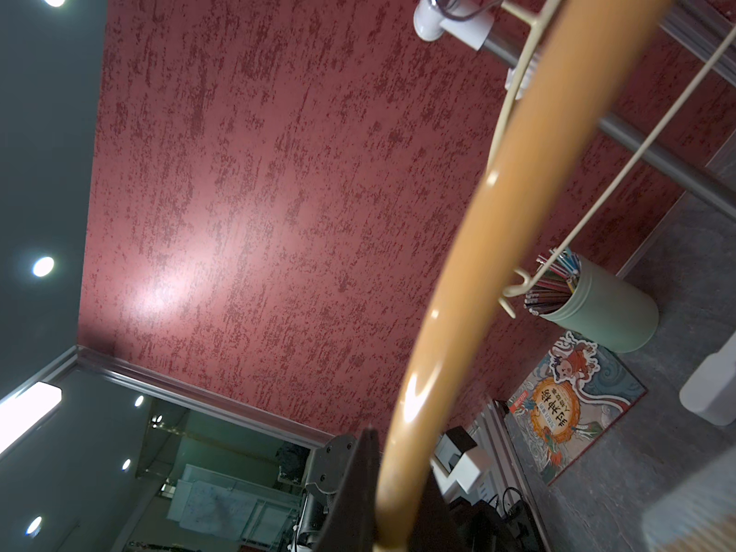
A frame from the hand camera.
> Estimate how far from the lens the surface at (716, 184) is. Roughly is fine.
around 27 cm
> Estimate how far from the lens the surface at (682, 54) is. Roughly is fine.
around 45 cm
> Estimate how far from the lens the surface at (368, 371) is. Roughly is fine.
around 73 cm
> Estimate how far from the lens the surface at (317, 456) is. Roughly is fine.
around 35 cm
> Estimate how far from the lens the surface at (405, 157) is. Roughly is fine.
around 53 cm
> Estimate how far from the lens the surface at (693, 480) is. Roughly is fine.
around 36 cm
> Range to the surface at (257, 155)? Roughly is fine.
around 55 cm
